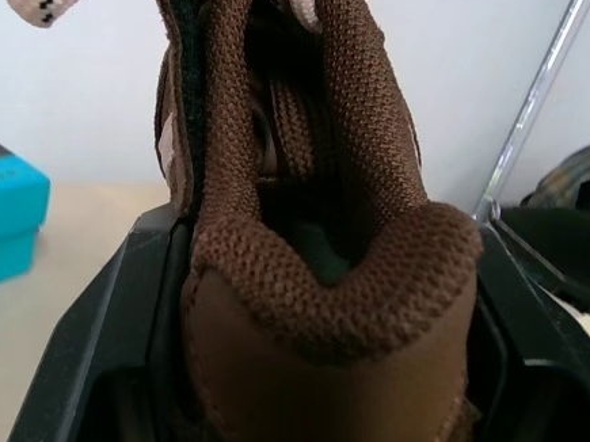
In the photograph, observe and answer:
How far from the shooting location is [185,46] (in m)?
0.081

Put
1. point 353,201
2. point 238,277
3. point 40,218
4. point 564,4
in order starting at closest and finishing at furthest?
1. point 238,277
2. point 353,201
3. point 40,218
4. point 564,4

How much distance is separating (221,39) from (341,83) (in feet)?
0.065

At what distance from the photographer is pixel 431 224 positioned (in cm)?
6.4

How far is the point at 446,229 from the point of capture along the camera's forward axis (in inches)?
2.48

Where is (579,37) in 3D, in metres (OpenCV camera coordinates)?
(0.539, -0.350, 1.035)

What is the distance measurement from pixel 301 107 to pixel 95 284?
0.042 m

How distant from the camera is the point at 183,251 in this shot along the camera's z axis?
7.6cm

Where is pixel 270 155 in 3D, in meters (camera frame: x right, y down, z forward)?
(-0.004, -0.011, 0.086)

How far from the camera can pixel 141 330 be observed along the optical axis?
0.200 ft

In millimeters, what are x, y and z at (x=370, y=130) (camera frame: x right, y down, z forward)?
(11, -13, 79)

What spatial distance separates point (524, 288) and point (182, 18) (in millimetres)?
63

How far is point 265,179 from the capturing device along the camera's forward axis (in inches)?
3.39

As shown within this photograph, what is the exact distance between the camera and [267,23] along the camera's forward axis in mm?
88

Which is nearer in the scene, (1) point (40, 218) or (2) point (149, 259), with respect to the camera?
(2) point (149, 259)

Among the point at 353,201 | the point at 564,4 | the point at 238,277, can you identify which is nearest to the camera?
the point at 238,277

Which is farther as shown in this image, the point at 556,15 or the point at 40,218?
the point at 556,15

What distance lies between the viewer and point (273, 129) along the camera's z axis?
0.086 metres

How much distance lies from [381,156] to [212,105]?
1.04 inches

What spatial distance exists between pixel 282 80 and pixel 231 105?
0.013 metres

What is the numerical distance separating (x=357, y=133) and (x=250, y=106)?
1.7 centimetres

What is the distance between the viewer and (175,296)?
6.7cm
